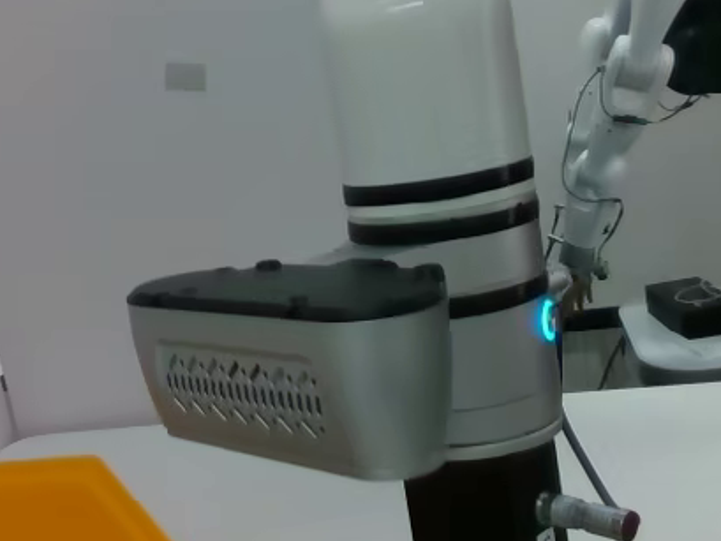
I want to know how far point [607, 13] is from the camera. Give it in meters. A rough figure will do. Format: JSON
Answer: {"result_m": 2.09}
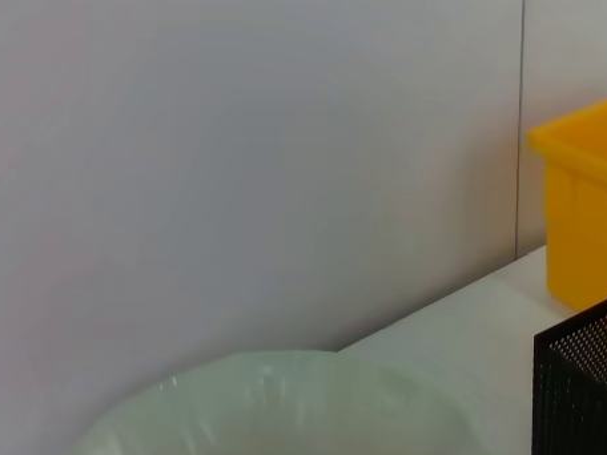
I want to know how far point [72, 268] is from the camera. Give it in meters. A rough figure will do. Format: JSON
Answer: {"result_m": 0.40}
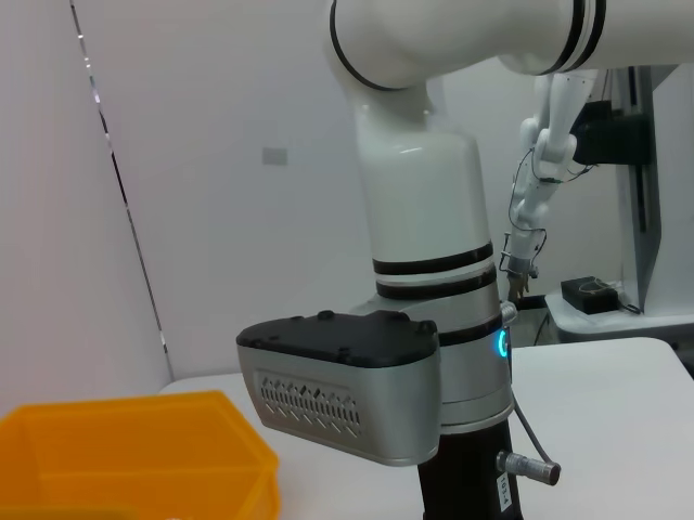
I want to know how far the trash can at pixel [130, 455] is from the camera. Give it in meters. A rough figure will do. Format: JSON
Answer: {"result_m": 0.53}
